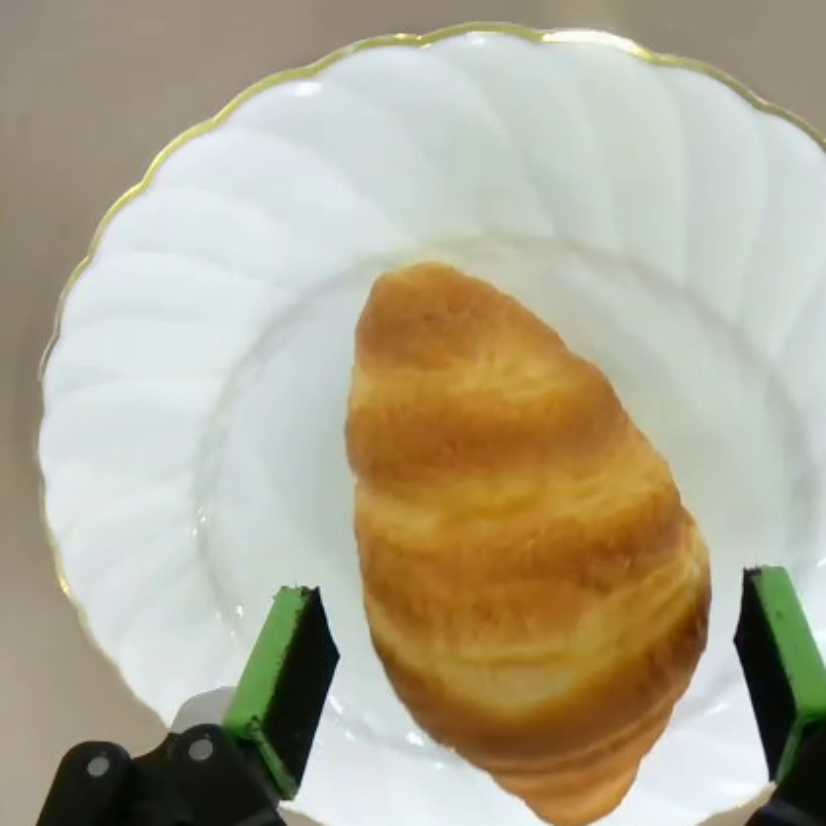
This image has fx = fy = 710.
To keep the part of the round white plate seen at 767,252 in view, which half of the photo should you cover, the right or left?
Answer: left
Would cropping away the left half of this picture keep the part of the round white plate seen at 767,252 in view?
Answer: yes
